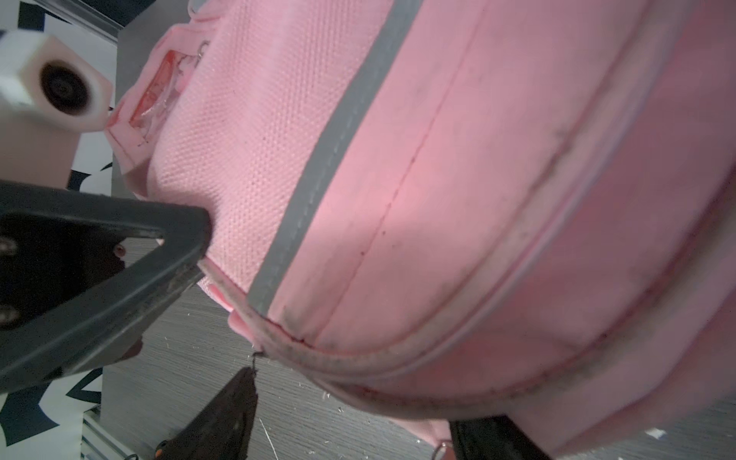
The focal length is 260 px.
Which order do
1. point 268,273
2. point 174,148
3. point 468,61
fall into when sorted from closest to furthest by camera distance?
point 468,61
point 268,273
point 174,148

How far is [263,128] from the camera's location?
0.296 feet

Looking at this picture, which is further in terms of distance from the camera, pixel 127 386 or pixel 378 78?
pixel 127 386

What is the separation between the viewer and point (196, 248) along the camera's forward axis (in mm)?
92

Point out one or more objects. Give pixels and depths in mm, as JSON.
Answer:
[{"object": "bag", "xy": [438, 179], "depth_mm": 62}]

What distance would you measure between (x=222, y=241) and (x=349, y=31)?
0.078 meters

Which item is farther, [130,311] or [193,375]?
[193,375]

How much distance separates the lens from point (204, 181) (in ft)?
0.323

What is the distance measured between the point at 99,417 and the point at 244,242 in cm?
70.7

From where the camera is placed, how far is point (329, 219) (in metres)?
0.076

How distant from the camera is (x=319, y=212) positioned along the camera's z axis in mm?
77

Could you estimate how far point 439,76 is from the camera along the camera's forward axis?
0.209 feet

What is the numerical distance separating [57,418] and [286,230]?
778 mm

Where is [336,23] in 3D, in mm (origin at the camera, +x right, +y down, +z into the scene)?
(-5, -61, 81)

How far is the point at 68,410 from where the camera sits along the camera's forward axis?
0.508 meters

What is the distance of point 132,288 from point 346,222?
7.7cm

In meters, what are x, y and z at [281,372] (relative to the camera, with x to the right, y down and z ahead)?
(-0.078, 0.142, 0.276)

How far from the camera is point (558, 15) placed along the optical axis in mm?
55
